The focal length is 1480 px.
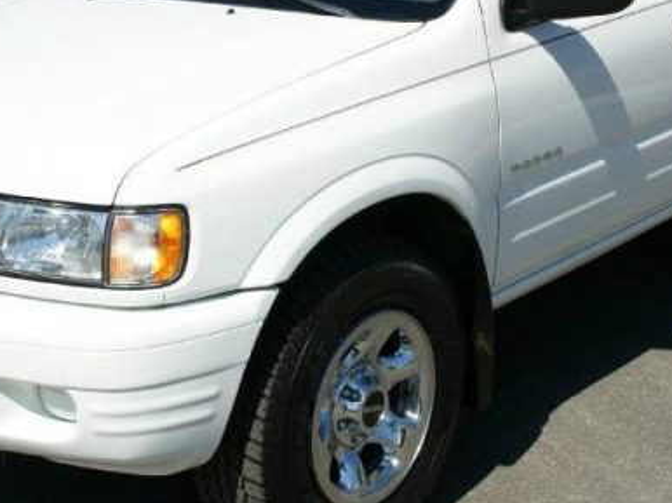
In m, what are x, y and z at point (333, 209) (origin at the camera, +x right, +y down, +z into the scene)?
(-0.01, -0.10, 3.47)

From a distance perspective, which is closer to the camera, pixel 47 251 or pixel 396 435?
pixel 47 251

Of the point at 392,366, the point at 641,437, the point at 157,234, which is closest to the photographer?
the point at 157,234

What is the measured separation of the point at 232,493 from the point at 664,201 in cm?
205

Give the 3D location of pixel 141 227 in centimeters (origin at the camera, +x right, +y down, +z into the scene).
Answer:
(-42, -5, 319)

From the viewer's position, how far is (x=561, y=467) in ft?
14.2

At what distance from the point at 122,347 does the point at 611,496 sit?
5.32ft

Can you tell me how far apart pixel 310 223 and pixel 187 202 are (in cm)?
34

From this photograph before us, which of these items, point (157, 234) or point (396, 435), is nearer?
point (157, 234)

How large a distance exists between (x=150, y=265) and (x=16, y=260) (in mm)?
305

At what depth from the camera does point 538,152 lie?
13.7 ft

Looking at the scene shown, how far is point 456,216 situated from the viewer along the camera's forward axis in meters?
3.91

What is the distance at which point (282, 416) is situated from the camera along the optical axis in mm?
3431

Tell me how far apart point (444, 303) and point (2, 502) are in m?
1.35

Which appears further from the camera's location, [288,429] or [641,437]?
[641,437]

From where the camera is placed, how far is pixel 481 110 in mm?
3926

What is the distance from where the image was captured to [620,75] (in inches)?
175

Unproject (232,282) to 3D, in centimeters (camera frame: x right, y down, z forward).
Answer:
(-23, 7, 330)

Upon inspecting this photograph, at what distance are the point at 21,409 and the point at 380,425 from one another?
37.6 inches

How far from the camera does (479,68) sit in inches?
155

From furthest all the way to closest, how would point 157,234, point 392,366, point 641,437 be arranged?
point 641,437 > point 392,366 > point 157,234

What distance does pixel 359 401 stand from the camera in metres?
3.72

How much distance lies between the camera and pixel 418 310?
149 inches
